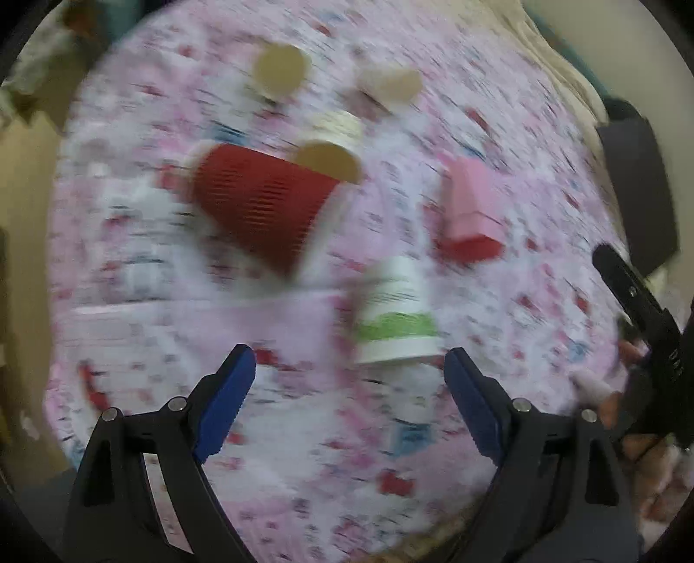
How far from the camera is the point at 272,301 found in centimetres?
22.1

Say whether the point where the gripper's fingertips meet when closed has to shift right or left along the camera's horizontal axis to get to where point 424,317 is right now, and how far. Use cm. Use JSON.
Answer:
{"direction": "right", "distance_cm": 5.7}

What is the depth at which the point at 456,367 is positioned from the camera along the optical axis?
0.10 m

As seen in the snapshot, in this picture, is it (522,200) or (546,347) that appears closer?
(546,347)

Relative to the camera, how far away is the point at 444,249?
28.5 cm

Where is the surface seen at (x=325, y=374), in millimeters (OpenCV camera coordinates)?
(-20, 84, 220)

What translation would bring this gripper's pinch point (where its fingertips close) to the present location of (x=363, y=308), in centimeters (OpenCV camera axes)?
(1.2, -1.1, 7.6)

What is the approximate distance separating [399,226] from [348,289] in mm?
88

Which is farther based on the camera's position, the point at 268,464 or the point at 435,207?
the point at 435,207

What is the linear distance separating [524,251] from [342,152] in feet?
0.96

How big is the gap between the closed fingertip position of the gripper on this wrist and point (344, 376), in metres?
0.11

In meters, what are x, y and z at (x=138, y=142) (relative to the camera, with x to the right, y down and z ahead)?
(-0.217, -0.140, 0.185)

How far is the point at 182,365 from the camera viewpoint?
0.18 metres

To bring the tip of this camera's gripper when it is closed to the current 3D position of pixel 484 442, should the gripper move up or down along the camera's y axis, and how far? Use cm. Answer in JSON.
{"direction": "down", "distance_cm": 1.8}

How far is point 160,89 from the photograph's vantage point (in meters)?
0.21

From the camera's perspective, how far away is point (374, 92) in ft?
0.87

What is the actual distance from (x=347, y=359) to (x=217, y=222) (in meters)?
0.16

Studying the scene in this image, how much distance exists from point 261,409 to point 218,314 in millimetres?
87

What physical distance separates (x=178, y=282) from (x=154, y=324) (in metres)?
0.04

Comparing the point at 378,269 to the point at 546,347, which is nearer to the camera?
the point at 378,269

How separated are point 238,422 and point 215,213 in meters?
0.17

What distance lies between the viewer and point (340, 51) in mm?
306

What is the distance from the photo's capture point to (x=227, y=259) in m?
0.22

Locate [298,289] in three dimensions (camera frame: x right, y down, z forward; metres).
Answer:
(-0.044, 0.010, 0.230)

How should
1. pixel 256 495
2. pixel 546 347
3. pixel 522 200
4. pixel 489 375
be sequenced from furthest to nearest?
pixel 522 200 > pixel 546 347 > pixel 489 375 > pixel 256 495

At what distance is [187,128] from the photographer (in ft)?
0.70

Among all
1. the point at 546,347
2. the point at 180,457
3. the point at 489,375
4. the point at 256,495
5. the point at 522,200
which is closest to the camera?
the point at 180,457
